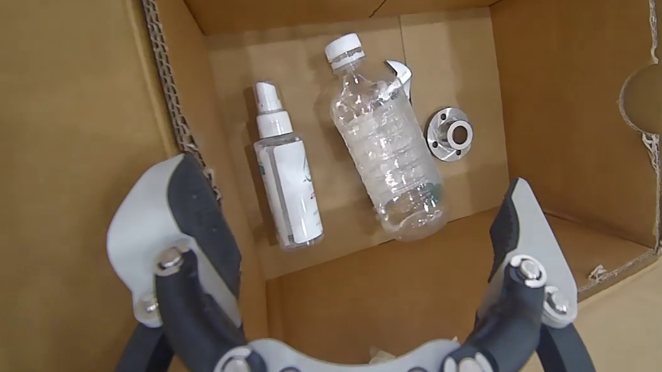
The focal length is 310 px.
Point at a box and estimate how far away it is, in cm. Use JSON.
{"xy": [607, 53], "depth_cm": 22.4}
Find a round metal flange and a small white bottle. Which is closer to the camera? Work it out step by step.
Round metal flange: at (449, 133), depth ≈ 29.9 cm
Small white bottle: at (281, 150), depth ≈ 23.7 cm
Compare the depths: 23.7 < 29.9
Closer: small white bottle
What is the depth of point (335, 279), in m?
0.265
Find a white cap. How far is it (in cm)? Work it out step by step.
Pixel: (340, 46)
Edges: (326, 57), (360, 43)
Size in the image = √((360 - 326)² + (57 - 43)²) = 37 px
True size ≈ 2.9 cm
Depth = focal length × true size / size in the image = 310 × 2.9 / 37 = 24.3 cm
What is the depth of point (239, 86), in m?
0.249
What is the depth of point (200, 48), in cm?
20.5
